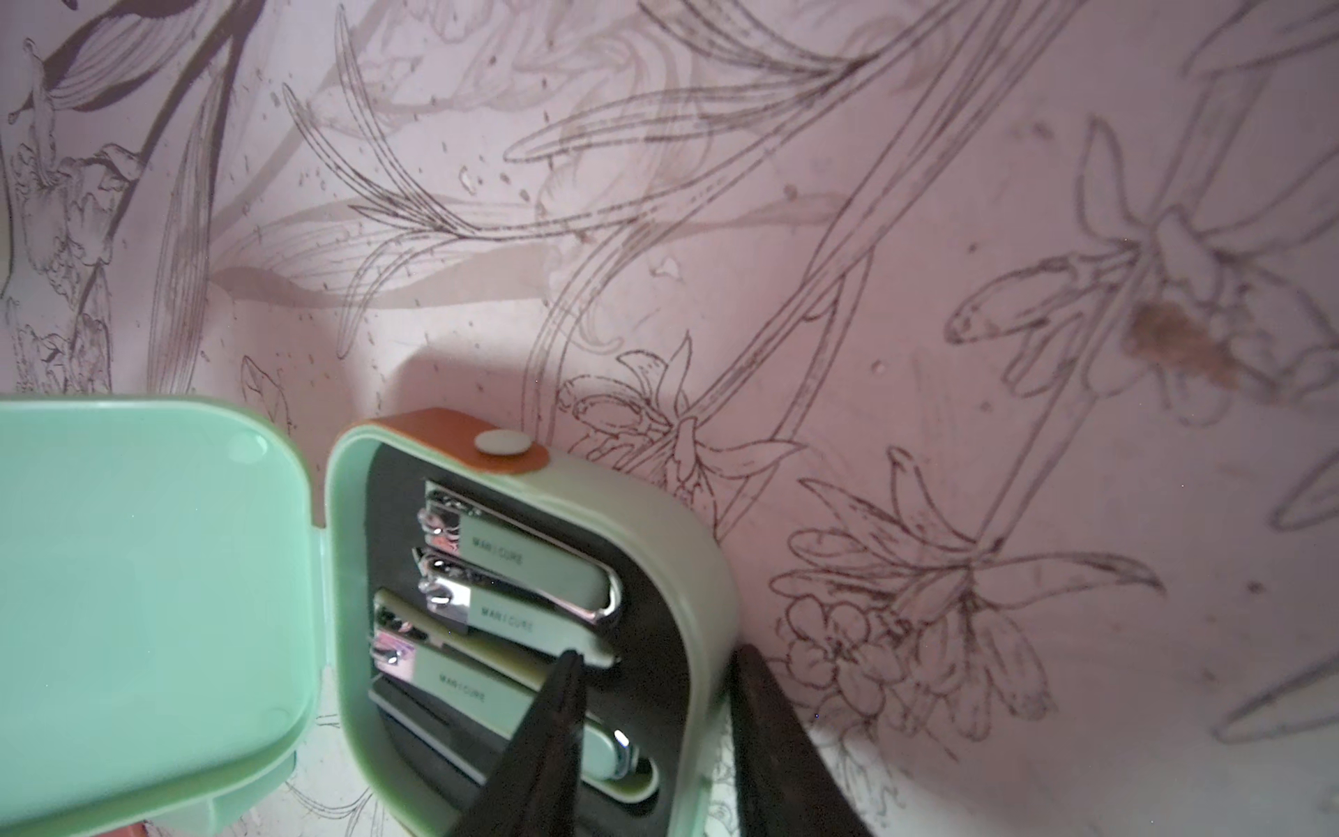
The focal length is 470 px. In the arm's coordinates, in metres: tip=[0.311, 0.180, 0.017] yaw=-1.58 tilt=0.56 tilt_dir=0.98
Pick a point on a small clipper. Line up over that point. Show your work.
Small clipper: pixel (467, 597)
Going straight down, the gripper lands at: (662, 676)
Offset right in the picture ≈ -0.046 m
Offset up in the picture ≈ 0.007 m
Picture right, in the arm's axes = (cos(yaw), sin(yaw)) = (cos(-1.58), sin(-1.58)) = (-0.009, -1.000)
Picture up, in the arm's axes = (-sin(yaw), cos(yaw)) = (1.000, -0.009)
Move = offset right × picture right + offset up × picture up = -0.046 × (-0.009, -1.000) + 0.007 × (1.000, -0.009) = (0.007, 0.046) m
New position = tip + move = (0.311, 0.180) + (0.007, 0.046) = (0.318, 0.226) m
Length of the move = √(0.007² + 0.046²) = 0.047 m
Lined up to begin with (within 0.02 m)? 0.047 ≥ 0.02, so no
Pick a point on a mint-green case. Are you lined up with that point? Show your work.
Mint-green case: pixel (183, 602)
Going straight down, the gripper lands at: (662, 676)
Offset right in the picture ≈ -0.121 m
Offset up in the picture ≈ -0.002 m
Picture right, in the arm's axes = (cos(yaw), sin(yaw)) = (cos(-1.58), sin(-1.58)) = (-0.009, -1.000)
Picture up, in the arm's axes = (-sin(yaw), cos(yaw)) = (1.000, -0.009)
Move = offset right × picture right + offset up × picture up = -0.121 × (-0.009, -1.000) + (-0.002) × (1.000, -0.009) = (-0.001, 0.121) m
New position = tip + move = (0.311, 0.180) + (-0.001, 0.121) = (0.310, 0.301) m
Length of the move = √((-0.001)² + 0.121²) = 0.121 m
Lined up (within 0.02 m)? 0.121 ≥ 0.02, so no
